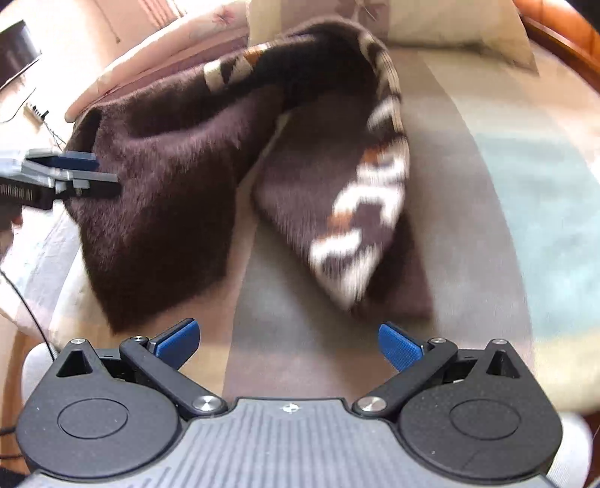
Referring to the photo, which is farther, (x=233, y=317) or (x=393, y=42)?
(x=393, y=42)

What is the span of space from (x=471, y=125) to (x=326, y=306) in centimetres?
24.9

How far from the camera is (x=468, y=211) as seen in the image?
18.4 centimetres

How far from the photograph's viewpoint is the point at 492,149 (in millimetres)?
206

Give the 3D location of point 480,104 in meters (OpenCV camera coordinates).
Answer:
(0.235, -0.186, 0.245)

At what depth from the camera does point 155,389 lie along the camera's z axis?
62mm

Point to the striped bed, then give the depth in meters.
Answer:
(506,188), 0.182 meters

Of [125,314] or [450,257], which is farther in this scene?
[125,314]

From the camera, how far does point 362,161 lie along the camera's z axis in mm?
227

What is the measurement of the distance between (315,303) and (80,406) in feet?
0.520

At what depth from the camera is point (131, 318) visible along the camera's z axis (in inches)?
8.88

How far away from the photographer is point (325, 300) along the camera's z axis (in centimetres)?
18.5

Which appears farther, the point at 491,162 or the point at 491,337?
the point at 491,162

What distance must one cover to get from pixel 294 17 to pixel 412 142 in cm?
43.0

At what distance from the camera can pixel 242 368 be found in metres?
0.177

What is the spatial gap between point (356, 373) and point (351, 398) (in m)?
0.015

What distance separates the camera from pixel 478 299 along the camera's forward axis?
0.151 meters

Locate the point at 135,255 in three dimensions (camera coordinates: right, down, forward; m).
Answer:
(-0.129, -0.001, 0.209)
